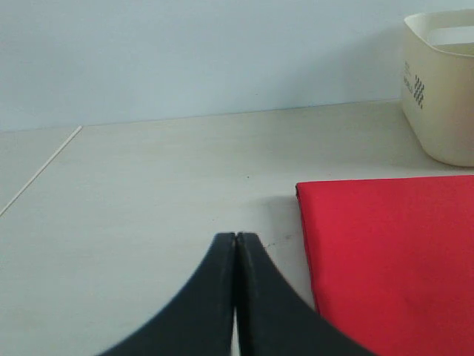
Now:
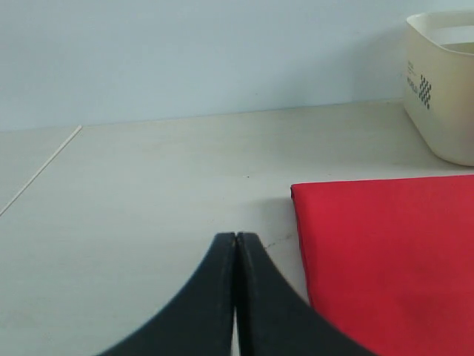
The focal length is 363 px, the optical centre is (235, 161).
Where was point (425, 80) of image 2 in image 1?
[419, 80]
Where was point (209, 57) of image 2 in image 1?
[209, 58]
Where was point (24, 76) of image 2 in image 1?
[22, 78]
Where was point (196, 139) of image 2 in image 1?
[196, 139]
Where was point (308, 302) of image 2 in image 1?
[311, 301]
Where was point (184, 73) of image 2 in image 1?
[183, 73]
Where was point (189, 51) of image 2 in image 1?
[188, 52]
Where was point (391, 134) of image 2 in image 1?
[389, 134]
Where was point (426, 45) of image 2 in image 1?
[424, 46]
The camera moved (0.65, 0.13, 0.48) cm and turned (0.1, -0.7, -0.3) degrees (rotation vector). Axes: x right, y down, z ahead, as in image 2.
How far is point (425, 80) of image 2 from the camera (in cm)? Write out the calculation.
Same point in image 1: (419, 80)
Lens distortion: small
Corrected for the turn = (419, 80) rotated by (-0.1, 0.7, 0.3) degrees = (425, 81)
Parallax in y = 81 - 80 = 1 px, too small to triangulate
Depth: about 48.1 cm
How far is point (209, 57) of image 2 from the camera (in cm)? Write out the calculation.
Same point in image 1: (209, 58)
Lens distortion: small
Corrected for the turn = (209, 58) rotated by (-0.1, 0.7, 0.3) degrees = (214, 59)
Parallax in x = 214 - 209 = 5 px, too small to triangulate
Depth: about 63.3 cm
